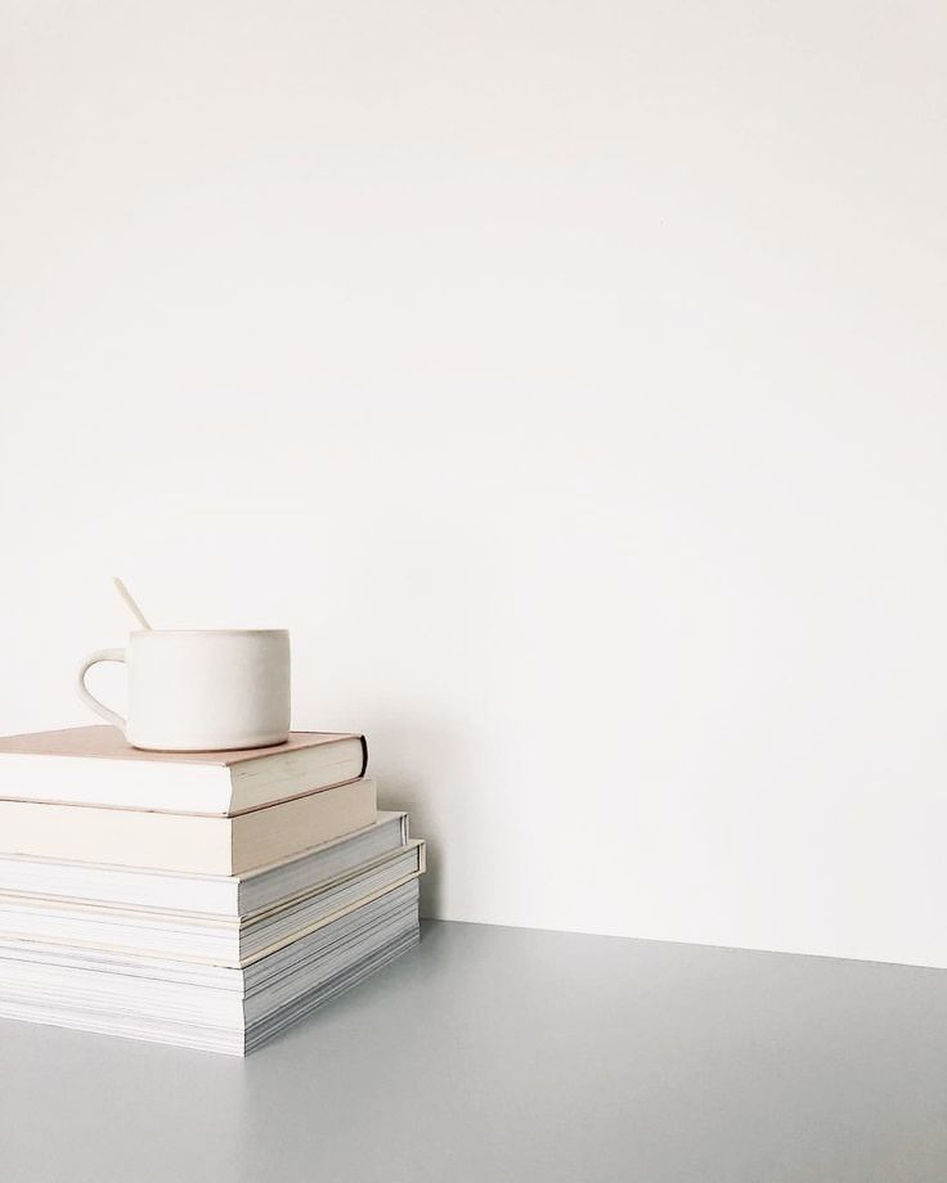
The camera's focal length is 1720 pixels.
Taking the white ceramic mug at [201, 688] and the mug rim at [206, 632] at their real sizes, the bigger is the white ceramic mug.
To grasp the mug handle at [85, 689], the gripper must open about 3.2 centimetres.
The white ceramic mug at [201, 688] and the mug handle at [85, 689] are 9.7 centimetres apart.
